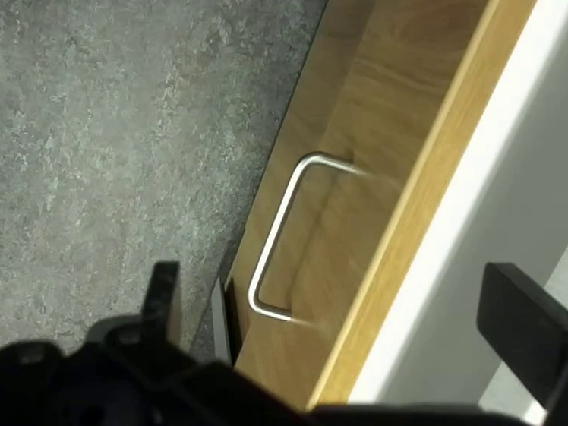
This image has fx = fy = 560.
Between the surface at (105,29) and the surface at (2,162), what's the distance?
a) 207 millimeters
b) 347 millimeters
b
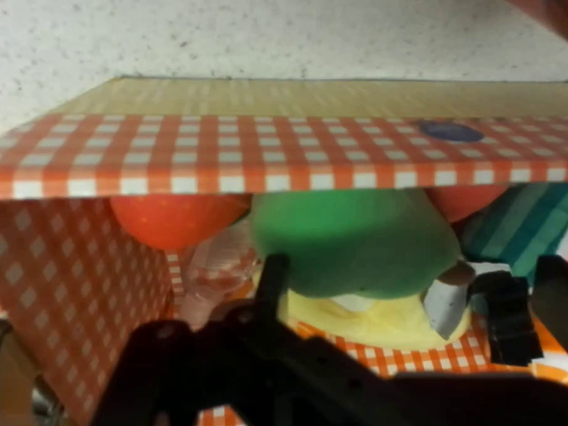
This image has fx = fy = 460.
Between the surface at (132,154) and the surface at (53,227), what's the distance?
a) 85 millimeters
b) 57 millimeters
b
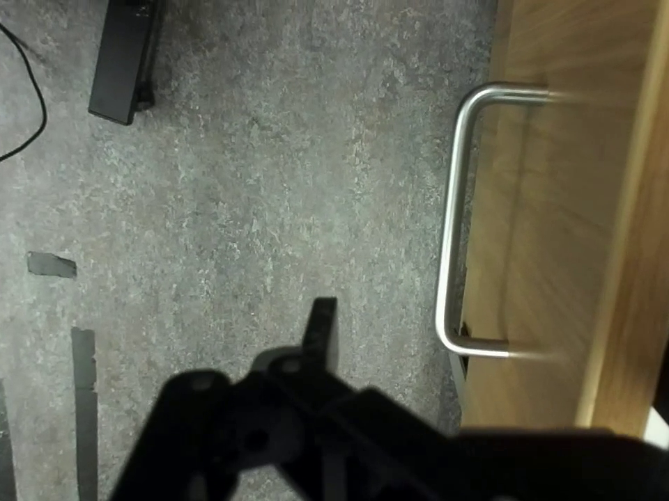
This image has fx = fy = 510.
Between the surface at (0,94) and the surface at (576,465), what's the distance?
a) 826 millimeters
b) 1220 millimeters
b
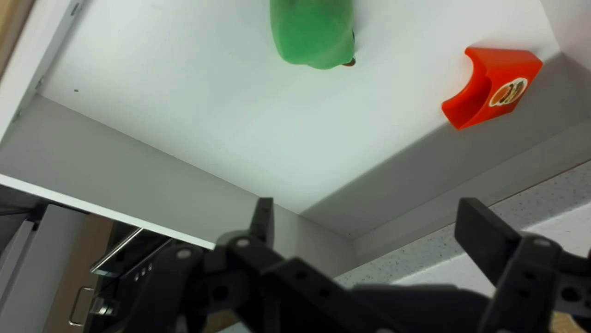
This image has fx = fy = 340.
Between the surface at (222,178) and the surface at (378,244), what's the distance?
a) 490 millimeters
b) 883 millimeters
c) 272 millimeters
d) 1591 millimeters
c
